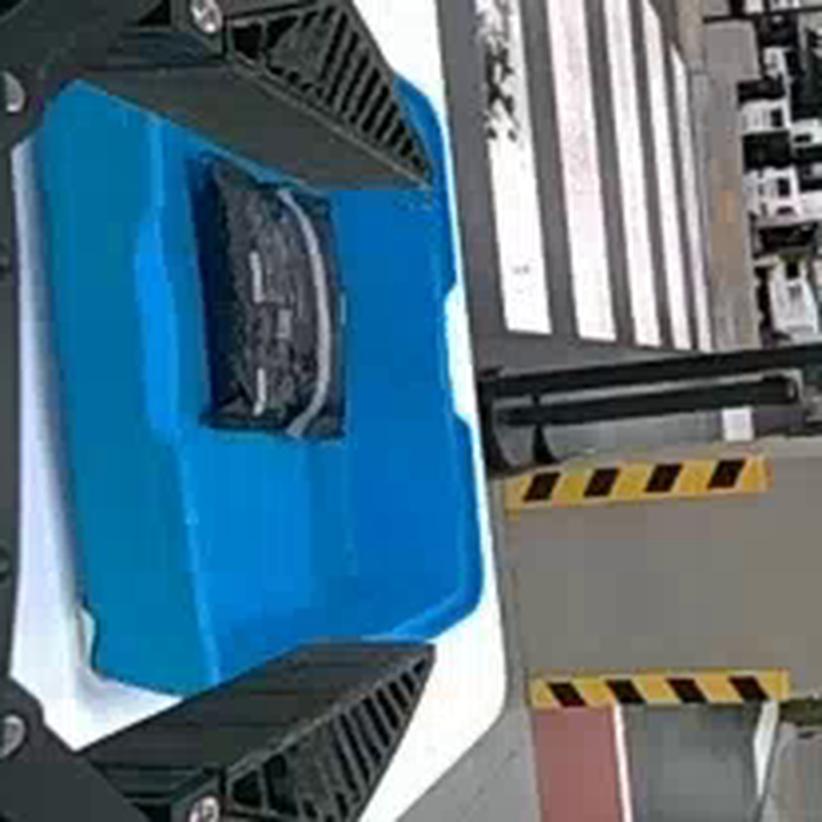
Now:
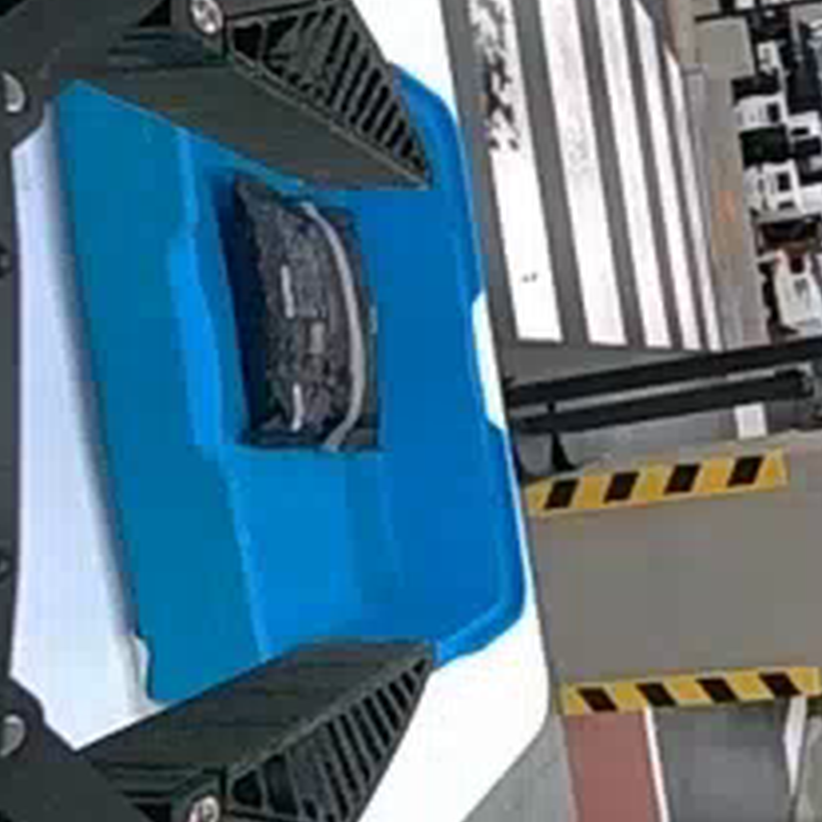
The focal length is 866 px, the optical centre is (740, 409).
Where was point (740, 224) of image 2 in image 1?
[738, 226]
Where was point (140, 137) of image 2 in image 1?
[113, 121]
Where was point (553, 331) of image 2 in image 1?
[542, 324]
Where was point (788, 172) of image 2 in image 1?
[788, 178]
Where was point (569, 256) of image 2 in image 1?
[563, 250]
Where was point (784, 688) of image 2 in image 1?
[754, 692]
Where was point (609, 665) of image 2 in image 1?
[581, 660]
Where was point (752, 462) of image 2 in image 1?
[733, 466]
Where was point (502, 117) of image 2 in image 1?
[502, 107]
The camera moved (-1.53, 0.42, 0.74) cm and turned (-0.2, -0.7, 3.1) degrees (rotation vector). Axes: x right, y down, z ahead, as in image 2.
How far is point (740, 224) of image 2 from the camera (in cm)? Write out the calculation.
Same point in image 1: (738, 226)
Lens distortion: small
With the camera's turn undone = (738, 226) rotated by (0.2, 0.7, -3.1) degrees = (739, 223)
Disparity in x = 739 − 740 = -1 px, too small to triangulate
Depth by eye ≈ 817.8 cm
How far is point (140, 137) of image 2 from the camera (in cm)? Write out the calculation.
Same point in image 1: (113, 121)
Lens distortion: too large to triangulate
Depth by eye ≈ 31.4 cm
